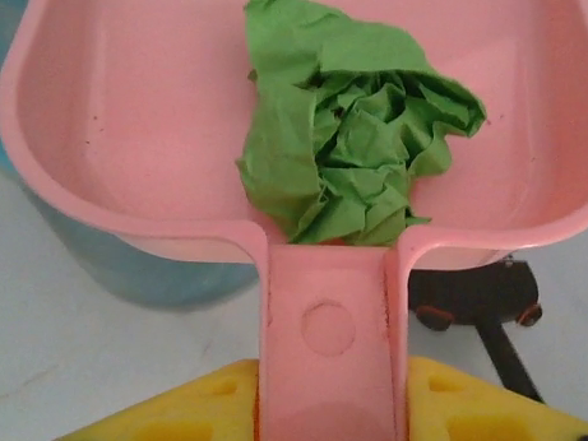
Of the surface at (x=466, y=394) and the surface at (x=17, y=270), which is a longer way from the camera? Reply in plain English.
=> It would be the surface at (x=17, y=270).
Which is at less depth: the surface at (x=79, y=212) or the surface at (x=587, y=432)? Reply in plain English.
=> Closer: the surface at (x=587, y=432)
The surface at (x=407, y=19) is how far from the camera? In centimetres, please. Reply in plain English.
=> Approximately 15.1 cm.
